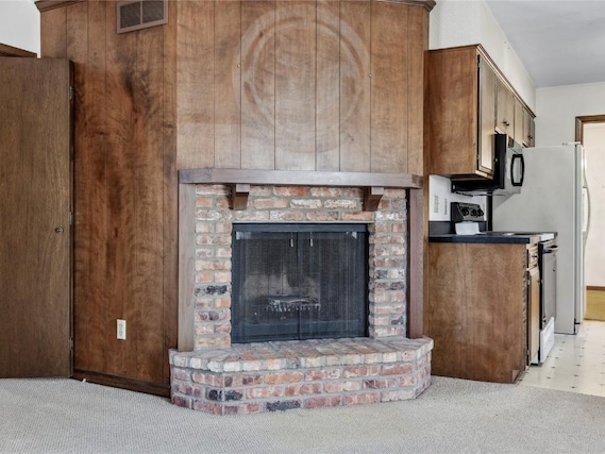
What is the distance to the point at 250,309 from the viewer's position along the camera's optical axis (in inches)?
130

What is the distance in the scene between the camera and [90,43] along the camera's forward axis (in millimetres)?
3425

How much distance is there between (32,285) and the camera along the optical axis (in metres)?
3.53

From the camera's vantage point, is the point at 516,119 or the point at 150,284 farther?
the point at 516,119

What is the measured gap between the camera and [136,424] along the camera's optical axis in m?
2.70

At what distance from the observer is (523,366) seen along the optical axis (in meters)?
3.59

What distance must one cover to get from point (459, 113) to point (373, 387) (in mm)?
1800

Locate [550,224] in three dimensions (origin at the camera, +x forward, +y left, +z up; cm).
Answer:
(513, -221, 2)

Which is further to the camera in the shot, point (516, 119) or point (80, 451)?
point (516, 119)

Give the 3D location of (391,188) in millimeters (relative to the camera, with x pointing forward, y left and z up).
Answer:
(3433, -534, 229)

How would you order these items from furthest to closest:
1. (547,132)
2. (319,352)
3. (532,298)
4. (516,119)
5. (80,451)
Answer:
(547,132) → (516,119) → (532,298) → (319,352) → (80,451)

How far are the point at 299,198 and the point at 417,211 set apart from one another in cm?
76

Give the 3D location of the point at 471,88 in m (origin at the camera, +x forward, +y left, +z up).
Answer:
(3.63, -1.07, 0.87)

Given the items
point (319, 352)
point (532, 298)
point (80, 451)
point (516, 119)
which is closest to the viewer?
point (80, 451)

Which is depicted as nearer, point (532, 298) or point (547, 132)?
point (532, 298)

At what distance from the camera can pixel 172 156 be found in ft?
10.2

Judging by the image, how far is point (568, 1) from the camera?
403 cm

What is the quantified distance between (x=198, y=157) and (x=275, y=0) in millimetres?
975

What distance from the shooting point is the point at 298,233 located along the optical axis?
11.0ft

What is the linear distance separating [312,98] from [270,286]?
1.10m

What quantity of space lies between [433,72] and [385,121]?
0.62 m

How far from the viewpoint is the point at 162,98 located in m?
3.14

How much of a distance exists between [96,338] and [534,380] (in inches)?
107
